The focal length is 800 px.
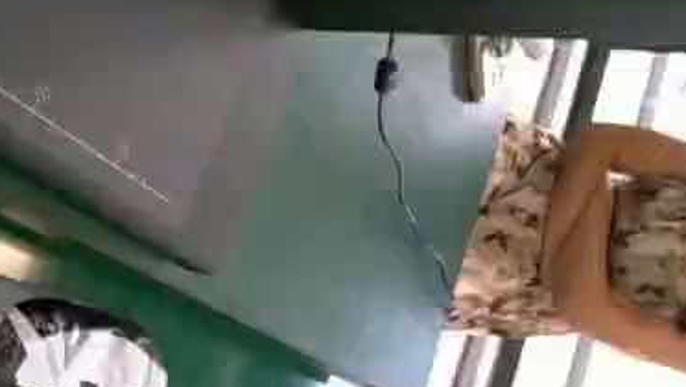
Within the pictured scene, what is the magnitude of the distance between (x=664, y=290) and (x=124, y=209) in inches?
37.18

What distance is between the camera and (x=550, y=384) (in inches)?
116.06

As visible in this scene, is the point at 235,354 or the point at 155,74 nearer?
the point at 155,74

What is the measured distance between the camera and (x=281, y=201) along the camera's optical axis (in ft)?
1.692

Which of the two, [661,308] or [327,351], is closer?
[327,351]

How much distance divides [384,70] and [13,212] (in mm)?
264

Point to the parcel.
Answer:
(65, 349)

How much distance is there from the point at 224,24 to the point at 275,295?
0.196 m

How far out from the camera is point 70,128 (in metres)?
0.333

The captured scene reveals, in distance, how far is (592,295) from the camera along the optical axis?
45.45 inches

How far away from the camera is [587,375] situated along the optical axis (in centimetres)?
292.2

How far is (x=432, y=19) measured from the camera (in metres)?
0.406

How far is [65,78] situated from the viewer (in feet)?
1.074

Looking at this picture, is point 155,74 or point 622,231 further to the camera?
point 622,231

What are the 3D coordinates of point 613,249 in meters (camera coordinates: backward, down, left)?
(-1.162, 0.083, -0.392)

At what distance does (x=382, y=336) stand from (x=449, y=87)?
0.764 ft

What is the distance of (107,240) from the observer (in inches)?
15.64

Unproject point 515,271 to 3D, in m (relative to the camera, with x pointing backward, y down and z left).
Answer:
(-1.187, 0.118, -0.256)
